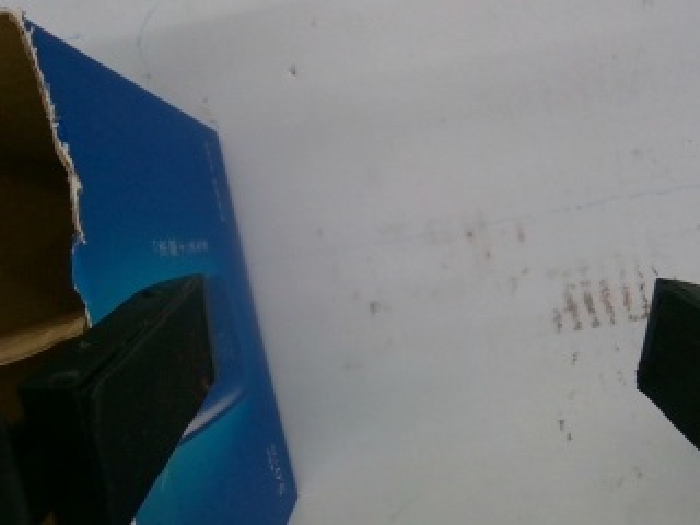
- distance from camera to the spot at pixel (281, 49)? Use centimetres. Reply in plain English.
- The camera is separated from the spot at pixel (281, 49) by 29.8 centimeters.
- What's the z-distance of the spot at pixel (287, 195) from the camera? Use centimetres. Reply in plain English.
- The z-distance from the camera to the spot at pixel (287, 195) is 30.5 centimeters.
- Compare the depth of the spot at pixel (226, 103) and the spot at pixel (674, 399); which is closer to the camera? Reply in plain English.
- Checking the spot at pixel (226, 103) against the spot at pixel (674, 399), the one with less depth is the spot at pixel (674, 399).
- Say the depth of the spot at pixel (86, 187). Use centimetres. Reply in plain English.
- The depth of the spot at pixel (86, 187) is 16.0 centimeters.
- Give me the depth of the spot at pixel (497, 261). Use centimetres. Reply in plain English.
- In this image, the depth of the spot at pixel (497, 261) is roughly 29.5 centimeters.
